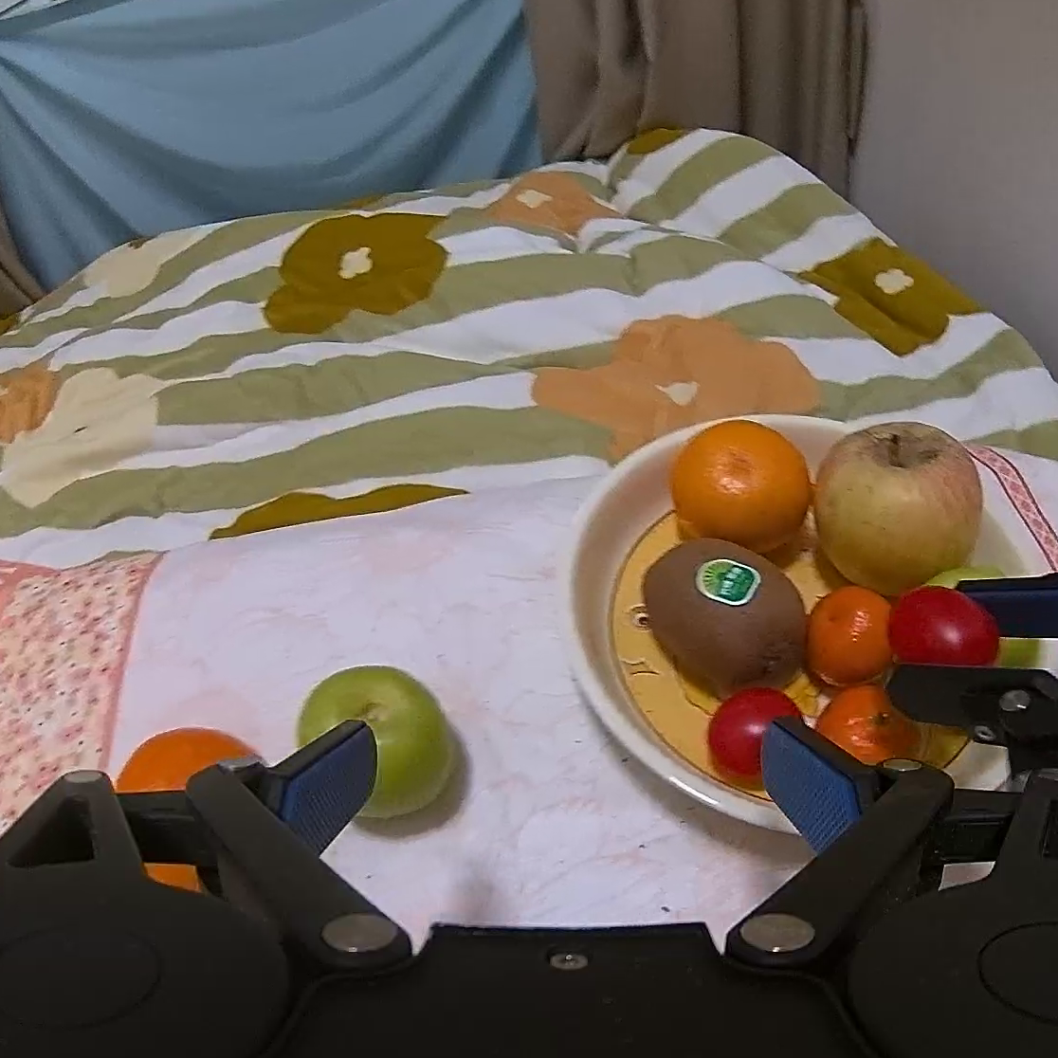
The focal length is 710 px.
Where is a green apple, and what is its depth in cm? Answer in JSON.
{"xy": [414, 742], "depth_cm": 21.6}
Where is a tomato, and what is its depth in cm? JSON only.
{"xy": [735, 734], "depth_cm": 22.1}
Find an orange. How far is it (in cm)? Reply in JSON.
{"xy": [740, 482], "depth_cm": 27.5}
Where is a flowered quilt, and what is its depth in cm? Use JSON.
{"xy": [372, 354], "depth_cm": 74.0}
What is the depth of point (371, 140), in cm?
118.3
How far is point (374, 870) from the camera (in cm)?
22.4
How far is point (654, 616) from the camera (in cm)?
25.9
